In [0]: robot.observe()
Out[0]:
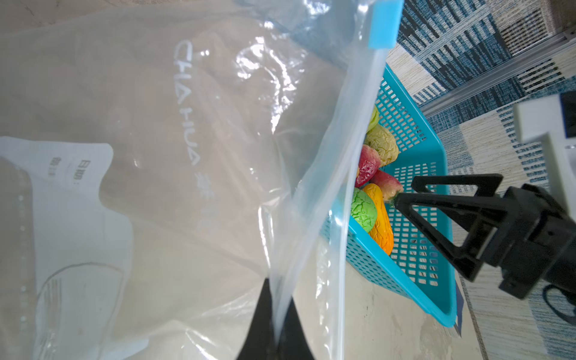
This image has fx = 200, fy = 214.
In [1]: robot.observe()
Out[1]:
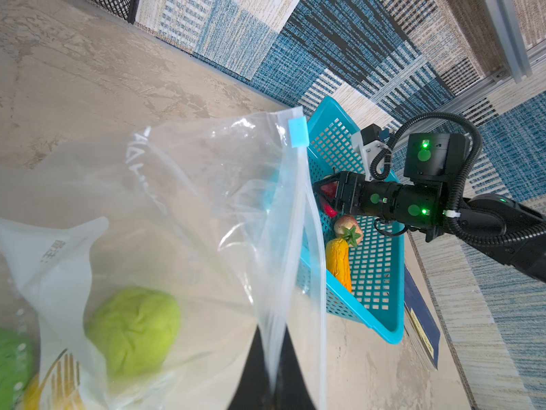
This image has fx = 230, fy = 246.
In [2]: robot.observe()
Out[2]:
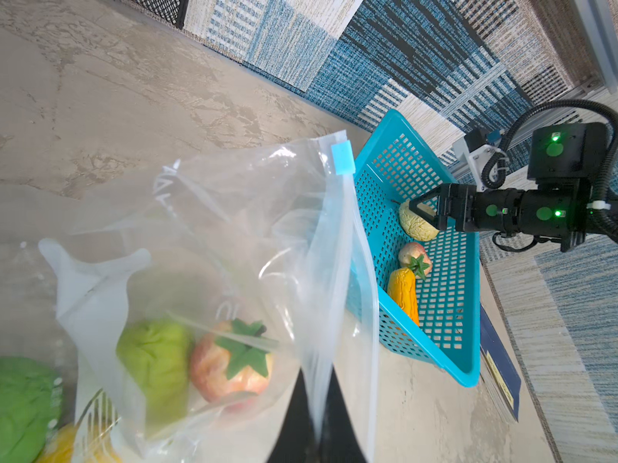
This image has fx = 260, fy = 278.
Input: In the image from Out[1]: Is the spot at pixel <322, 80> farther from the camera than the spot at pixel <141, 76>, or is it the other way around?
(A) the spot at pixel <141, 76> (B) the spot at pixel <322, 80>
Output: (B)
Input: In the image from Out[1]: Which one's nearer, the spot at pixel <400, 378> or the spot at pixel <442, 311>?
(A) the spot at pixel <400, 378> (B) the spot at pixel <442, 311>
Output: (A)
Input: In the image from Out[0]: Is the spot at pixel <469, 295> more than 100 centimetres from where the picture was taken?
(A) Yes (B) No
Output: (B)
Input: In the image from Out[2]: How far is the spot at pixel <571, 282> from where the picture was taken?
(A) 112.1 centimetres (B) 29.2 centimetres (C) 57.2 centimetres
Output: (C)
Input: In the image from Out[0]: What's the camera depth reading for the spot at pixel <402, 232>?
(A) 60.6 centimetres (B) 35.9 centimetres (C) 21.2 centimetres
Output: (B)
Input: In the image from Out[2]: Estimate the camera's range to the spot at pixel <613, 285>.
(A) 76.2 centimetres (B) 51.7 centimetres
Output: (B)
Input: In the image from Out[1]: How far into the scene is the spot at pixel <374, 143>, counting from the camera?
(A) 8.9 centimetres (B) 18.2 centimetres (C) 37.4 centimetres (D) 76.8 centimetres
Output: (C)
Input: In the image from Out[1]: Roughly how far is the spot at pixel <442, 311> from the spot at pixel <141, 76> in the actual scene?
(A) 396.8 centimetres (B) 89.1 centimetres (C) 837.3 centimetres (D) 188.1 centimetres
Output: (B)
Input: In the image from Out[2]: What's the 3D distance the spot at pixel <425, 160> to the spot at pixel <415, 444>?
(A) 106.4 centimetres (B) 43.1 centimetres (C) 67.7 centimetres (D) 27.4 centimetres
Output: (B)
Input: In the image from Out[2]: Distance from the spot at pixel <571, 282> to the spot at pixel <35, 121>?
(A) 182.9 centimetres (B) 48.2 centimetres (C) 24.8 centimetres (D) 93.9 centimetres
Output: (D)
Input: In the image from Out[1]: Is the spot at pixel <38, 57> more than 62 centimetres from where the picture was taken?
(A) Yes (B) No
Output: (B)
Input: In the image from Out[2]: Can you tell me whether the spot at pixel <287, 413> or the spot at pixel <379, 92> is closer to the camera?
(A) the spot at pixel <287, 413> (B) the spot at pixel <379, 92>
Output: (A)
